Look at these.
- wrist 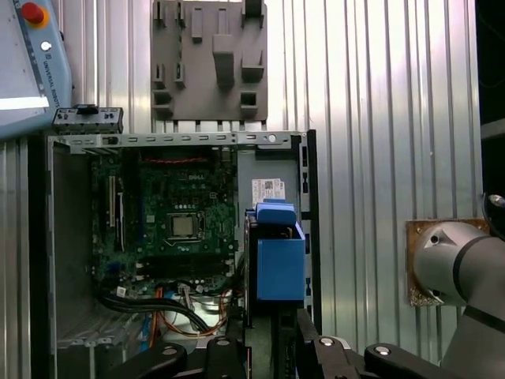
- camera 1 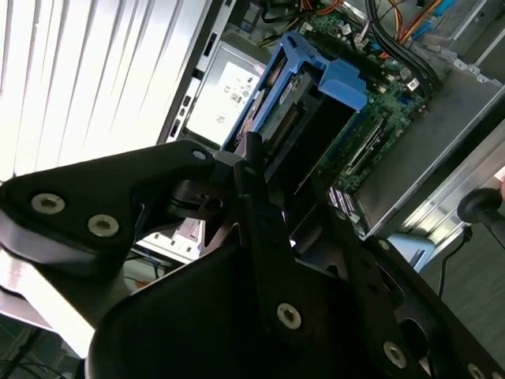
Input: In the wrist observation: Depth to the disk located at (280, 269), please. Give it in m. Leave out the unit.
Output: 0.127
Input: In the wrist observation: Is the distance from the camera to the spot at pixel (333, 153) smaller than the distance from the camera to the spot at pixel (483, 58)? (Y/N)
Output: Y
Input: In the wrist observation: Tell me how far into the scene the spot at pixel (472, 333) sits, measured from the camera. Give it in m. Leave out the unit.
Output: 0.407
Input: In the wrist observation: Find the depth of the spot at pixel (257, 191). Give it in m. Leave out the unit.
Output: 0.408
